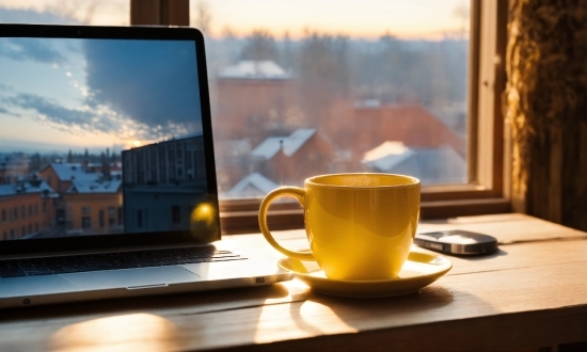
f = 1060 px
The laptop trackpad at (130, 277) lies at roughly 88 centimeters from the camera.
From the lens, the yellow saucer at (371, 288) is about 85 centimeters away.
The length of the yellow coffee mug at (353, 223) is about 13 centimeters.
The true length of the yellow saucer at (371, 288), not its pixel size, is 14 centimeters.
